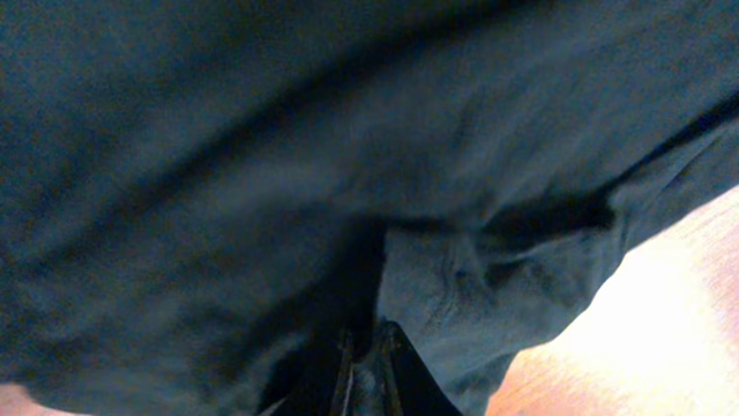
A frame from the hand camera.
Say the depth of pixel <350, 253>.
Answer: 13.1 cm
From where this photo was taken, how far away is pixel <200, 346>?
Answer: 12.4 cm
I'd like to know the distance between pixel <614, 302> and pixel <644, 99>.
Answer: 9.5 cm
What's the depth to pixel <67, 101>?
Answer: 9.6 cm
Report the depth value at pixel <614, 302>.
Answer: 18.0 cm
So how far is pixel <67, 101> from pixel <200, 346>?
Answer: 8.2 cm
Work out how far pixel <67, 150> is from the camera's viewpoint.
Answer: 9.9 cm
